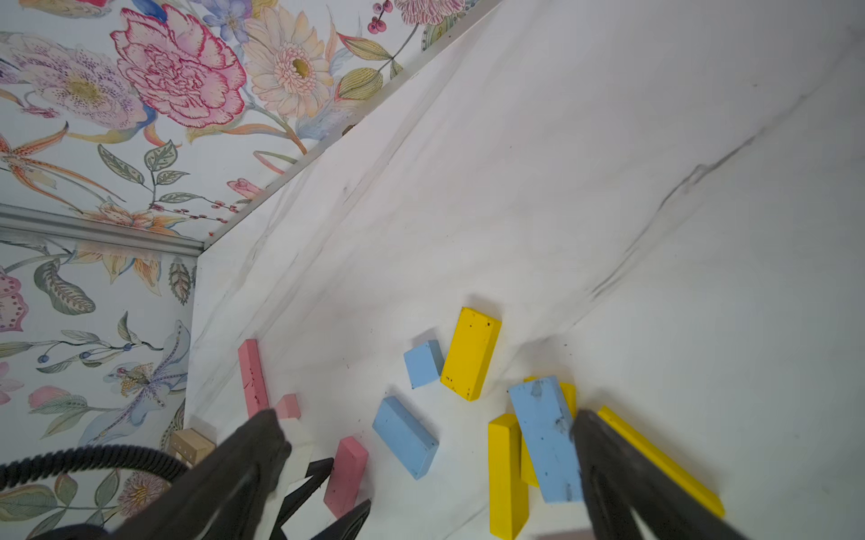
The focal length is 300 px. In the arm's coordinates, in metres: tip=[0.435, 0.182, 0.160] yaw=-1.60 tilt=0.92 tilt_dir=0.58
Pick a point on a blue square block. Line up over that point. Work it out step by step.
Blue square block: at (425, 361)
Where the gripper would land: (538, 388)
Error right in the image ≈ -0.098 m
Error up in the image ≈ 0.011 m
Image right, in the arm's axes = (cos(yaw), sin(yaw)) = (cos(-1.60), sin(-1.60)) = (-0.029, -1.000)
Image up, in the arm's axes = (-sin(yaw), cos(yaw)) = (1.000, -0.029)
Move = error right × image right + error up × image up = -0.098 × (-0.029, -1.000) + 0.011 × (1.000, -0.029) = (0.014, 0.098) m
Target = tip + move = (0.435, 0.182) + (0.014, 0.098) = (0.449, 0.280) m
Distance to move = √(0.014² + 0.098²) = 0.099 m
Lined up already (within 0.02 m)? 0.099 ≥ 0.02, so no
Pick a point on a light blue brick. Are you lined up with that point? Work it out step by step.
Light blue brick: at (407, 437)
Where the gripper would land: (538, 388)
Error right in the image ≈ -0.118 m
Error up in the image ≈ -0.047 m
Image right, in the arm's axes = (cos(yaw), sin(yaw)) = (cos(-1.60), sin(-1.60)) = (-0.029, -1.000)
Image up, in the arm's axes = (-sin(yaw), cos(yaw)) = (1.000, -0.029)
Move = error right × image right + error up × image up = -0.118 × (-0.029, -1.000) + (-0.047) × (1.000, -0.029) = (-0.044, 0.119) m
Target = tip + move = (0.435, 0.182) + (-0.044, 0.119) = (0.391, 0.301) m
Distance to move = √((-0.044)² + 0.119²) = 0.127 m
Lined up (within 0.02 m)? 0.127 ≥ 0.02, so no
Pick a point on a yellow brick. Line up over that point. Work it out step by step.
Yellow brick: at (466, 364)
Where the gripper would land: (538, 388)
Error right in the image ≈ -0.057 m
Error up in the image ≈ 0.010 m
Image right, in the arm's axes = (cos(yaw), sin(yaw)) = (cos(-1.60), sin(-1.60)) = (-0.029, -1.000)
Image up, in the arm's axes = (-sin(yaw), cos(yaw)) = (1.000, -0.029)
Move = error right × image right + error up × image up = -0.057 × (-0.029, -1.000) + 0.010 × (1.000, -0.029) = (0.012, 0.057) m
Target = tip + move = (0.435, 0.182) + (0.012, 0.057) = (0.447, 0.239) m
Distance to move = √(0.012² + 0.057²) = 0.058 m
Lined up already (within 0.02 m)? 0.058 ≥ 0.02, so no
